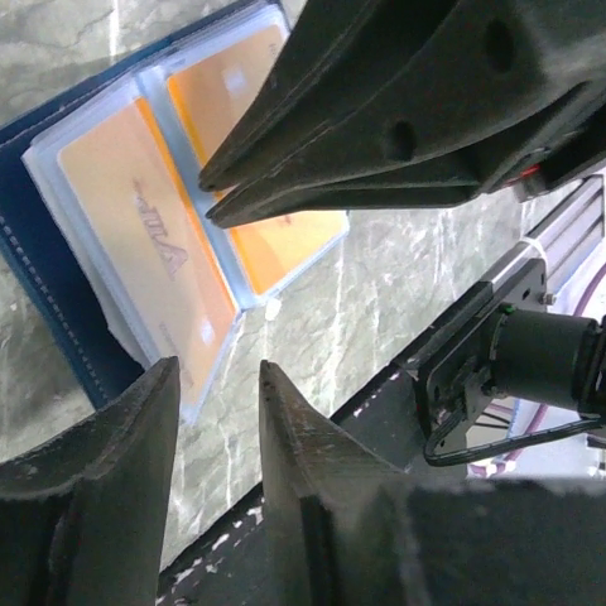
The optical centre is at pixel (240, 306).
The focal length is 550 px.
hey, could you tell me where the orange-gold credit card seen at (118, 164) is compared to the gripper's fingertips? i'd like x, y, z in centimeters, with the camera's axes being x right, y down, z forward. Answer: -2.9, -5.8, 0.7
